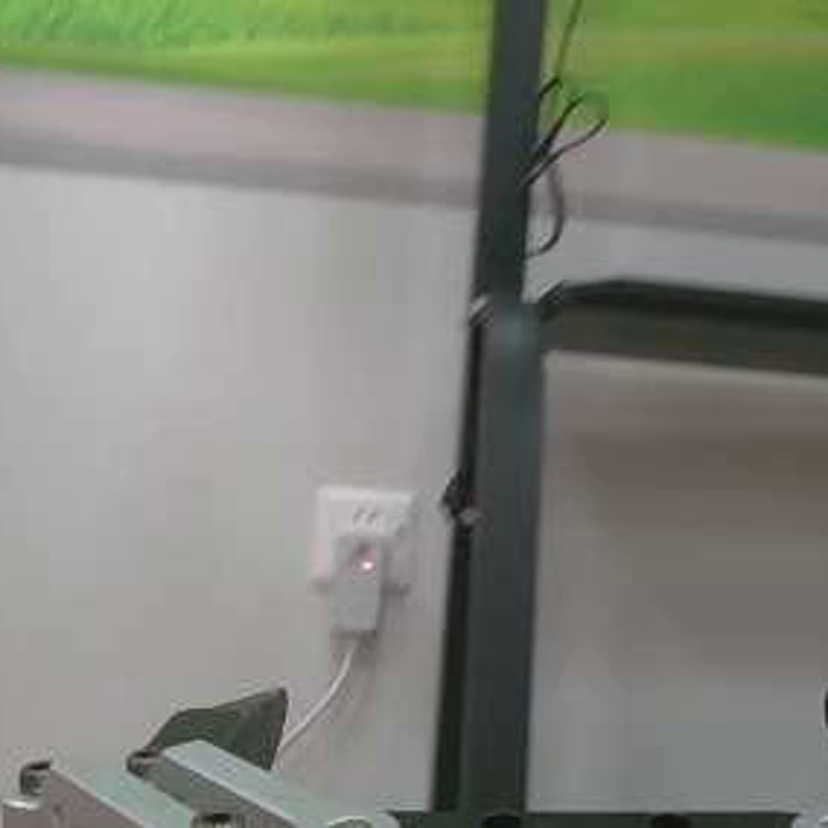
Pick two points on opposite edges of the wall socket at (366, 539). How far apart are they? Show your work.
Real span: about 8.5 cm
Edge pixels: (313, 539), (412, 539)
Apparent span = 412 - 313 = 99 px
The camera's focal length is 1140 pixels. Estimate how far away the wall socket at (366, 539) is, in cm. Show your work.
Depth = focal length * real span / apparent span = 1140 * 8.5 / 99 = 97.9 cm
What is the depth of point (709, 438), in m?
1.03
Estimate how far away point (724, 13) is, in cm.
103.1
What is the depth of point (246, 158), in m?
0.98
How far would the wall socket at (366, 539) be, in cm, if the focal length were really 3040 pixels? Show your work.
Depth = focal length * real span / apparent span = 3040 * 8.5 / 99 = 261.0 cm
